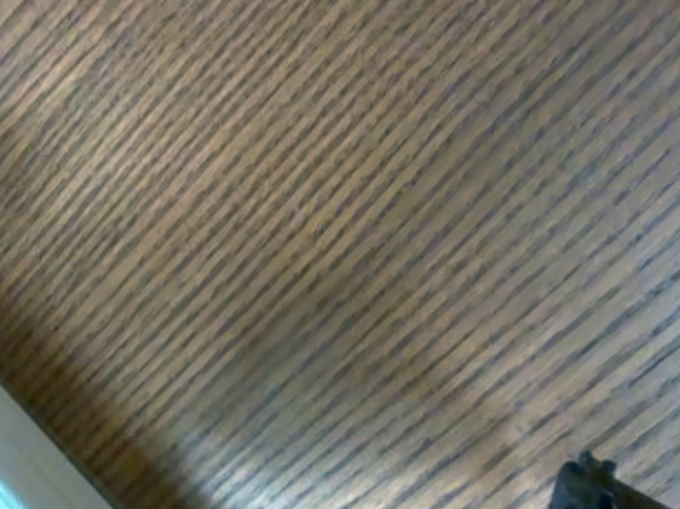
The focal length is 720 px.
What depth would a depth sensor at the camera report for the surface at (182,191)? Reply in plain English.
From the viewpoint of this photo, the surface at (182,191) is 114 mm away.
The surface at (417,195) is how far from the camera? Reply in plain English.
The z-distance from the camera to the surface at (417,195) is 113 mm.
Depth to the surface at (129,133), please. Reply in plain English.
The camera sees the surface at (129,133) at a depth of 114 mm.
